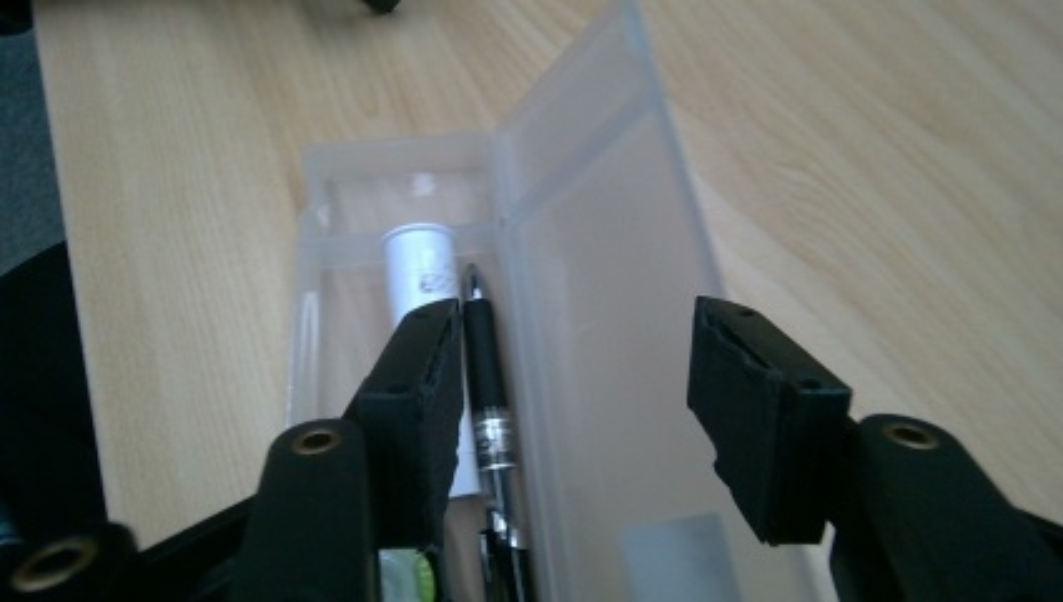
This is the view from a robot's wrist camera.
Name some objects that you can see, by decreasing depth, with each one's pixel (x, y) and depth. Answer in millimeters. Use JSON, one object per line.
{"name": "white cylindrical tube", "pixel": [419, 257], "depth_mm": 184}
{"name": "black pen", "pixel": [505, 558], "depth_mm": 157}

